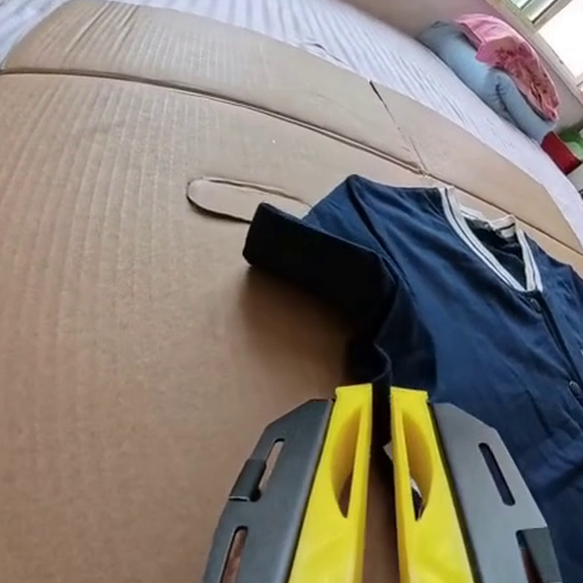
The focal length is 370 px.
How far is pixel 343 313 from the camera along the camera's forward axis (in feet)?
0.874

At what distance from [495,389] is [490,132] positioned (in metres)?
1.171

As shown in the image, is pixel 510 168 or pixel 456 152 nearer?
pixel 456 152

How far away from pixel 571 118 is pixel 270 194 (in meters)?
3.112

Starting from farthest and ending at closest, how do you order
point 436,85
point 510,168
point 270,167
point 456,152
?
point 436,85
point 510,168
point 456,152
point 270,167

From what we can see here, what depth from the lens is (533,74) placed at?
1478 millimetres

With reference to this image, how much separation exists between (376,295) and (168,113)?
0.272m

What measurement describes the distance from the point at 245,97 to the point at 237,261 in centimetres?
26.2

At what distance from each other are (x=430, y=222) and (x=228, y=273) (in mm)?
264

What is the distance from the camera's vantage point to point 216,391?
200mm

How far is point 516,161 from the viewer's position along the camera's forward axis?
1088 millimetres

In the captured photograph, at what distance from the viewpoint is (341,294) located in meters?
0.251

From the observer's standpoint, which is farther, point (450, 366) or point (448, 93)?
point (448, 93)

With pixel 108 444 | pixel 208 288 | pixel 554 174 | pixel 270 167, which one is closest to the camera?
pixel 108 444

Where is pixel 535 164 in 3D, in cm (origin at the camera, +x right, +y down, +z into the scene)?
(94.9, -58.3, 128.2)

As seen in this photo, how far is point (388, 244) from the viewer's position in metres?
0.347

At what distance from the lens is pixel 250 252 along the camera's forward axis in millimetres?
252

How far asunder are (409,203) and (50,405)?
0.388 meters

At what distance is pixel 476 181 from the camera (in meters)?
0.635

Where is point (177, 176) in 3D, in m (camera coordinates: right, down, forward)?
(-0.092, -0.094, 0.294)

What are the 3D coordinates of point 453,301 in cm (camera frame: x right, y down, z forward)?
(15.8, 0.5, 34.1)

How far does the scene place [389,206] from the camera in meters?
0.389

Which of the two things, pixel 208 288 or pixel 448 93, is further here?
pixel 448 93
